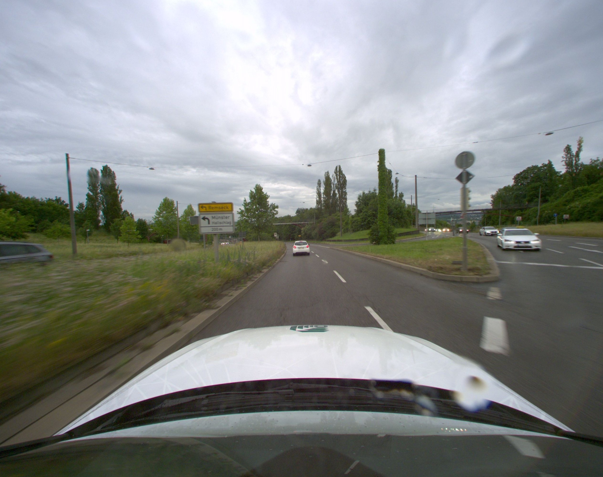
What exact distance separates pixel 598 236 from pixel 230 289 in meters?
33.9

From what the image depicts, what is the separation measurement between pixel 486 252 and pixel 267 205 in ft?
105

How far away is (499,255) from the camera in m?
12.6

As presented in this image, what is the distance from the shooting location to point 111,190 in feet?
262

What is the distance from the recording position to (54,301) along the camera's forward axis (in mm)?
3412

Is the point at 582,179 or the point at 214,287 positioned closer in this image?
the point at 214,287

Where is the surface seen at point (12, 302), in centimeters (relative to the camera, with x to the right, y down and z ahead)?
(-355, 77, 291)

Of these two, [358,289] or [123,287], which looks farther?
[358,289]

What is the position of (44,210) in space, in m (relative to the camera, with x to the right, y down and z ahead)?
(-74.77, -8.12, 68.65)

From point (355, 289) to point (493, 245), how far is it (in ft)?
57.9

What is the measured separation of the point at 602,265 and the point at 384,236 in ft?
65.2

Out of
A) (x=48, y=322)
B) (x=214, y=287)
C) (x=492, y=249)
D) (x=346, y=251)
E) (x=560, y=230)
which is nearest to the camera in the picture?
(x=48, y=322)

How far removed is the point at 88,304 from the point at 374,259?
14.4 meters

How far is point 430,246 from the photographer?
1894cm

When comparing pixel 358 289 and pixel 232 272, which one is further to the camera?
pixel 232 272

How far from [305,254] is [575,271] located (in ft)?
58.9

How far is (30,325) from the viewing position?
2.46 meters

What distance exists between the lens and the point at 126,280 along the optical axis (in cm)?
461

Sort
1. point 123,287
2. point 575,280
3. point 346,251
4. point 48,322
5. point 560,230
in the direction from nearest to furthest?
point 48,322 < point 123,287 < point 575,280 < point 346,251 < point 560,230

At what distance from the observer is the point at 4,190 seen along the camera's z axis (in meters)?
43.8

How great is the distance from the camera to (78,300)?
3388 mm

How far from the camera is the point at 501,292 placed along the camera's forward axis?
19.2 feet

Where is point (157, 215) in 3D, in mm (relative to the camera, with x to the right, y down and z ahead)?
(-33340, -5231, 54313)
